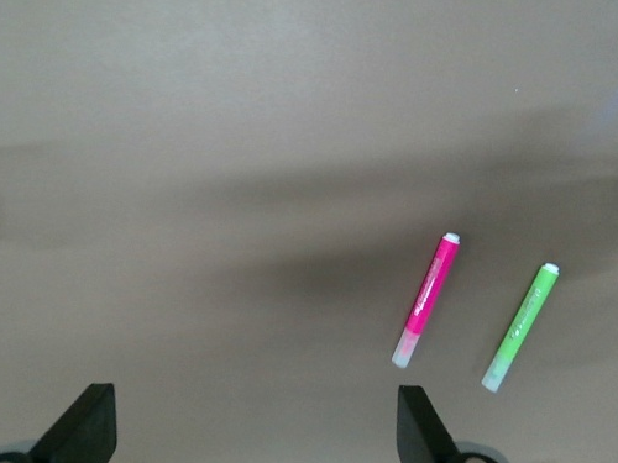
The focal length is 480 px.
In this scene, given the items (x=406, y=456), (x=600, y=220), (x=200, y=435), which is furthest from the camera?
(x=200, y=435)

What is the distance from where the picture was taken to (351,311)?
442 millimetres

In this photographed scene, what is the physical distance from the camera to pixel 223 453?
475 mm

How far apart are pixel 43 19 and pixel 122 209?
0.161m

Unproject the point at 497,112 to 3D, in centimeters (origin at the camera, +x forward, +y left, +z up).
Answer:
(40.2, -15.7, 9.9)

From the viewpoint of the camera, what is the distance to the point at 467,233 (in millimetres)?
429

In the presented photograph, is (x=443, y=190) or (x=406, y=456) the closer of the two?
(x=406, y=456)

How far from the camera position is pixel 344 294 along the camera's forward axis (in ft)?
1.435

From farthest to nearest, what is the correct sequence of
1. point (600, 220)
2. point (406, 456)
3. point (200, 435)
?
point (200, 435) → point (600, 220) → point (406, 456)

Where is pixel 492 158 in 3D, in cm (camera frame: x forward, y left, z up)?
(41.2, -15.6, 6.2)

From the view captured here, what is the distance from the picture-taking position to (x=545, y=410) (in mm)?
484

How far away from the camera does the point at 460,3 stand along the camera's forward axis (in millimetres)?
376

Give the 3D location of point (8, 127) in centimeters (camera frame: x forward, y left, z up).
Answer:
(37.7, 24.7, 8.5)

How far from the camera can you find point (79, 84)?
1.222 feet

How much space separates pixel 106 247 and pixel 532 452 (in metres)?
0.460

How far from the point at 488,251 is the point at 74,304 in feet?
1.228

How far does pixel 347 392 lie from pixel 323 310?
8.9cm

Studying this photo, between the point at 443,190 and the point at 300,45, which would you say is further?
the point at 443,190

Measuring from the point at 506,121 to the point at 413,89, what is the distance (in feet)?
0.276

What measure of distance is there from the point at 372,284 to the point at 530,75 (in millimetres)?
220

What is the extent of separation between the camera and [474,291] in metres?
0.445

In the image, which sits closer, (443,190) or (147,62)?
(147,62)

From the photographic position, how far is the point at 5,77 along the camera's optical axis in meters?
0.367
